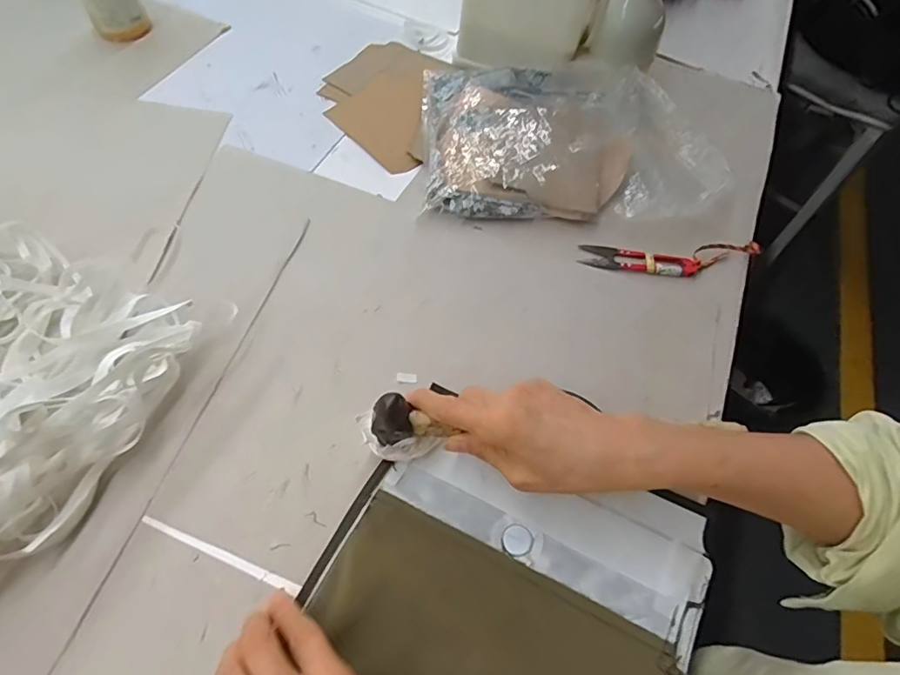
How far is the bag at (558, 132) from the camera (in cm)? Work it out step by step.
Edges: (425, 165), (724, 157)
True size ≈ 34.0 cm
Apparent size = √((724 - 425)² + (165 - 157)²) = 299 px
Focal length ≈ 510 px
Depth = focal length · true size / apparent size = 510 · 34.0 / 299 = 58.0 cm
